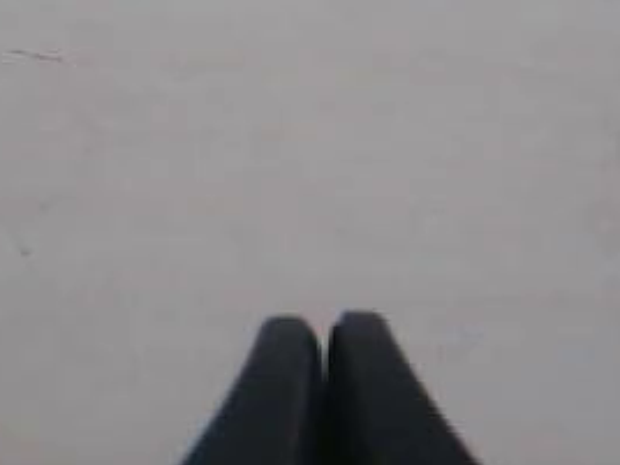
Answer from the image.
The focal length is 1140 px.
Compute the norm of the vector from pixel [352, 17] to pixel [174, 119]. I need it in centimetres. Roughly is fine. 10 centimeters
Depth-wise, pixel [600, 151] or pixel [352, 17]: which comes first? pixel [600, 151]
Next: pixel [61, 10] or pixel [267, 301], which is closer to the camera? pixel [267, 301]
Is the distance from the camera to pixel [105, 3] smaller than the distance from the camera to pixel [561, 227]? no
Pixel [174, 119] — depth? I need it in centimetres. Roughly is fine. 43 centimeters
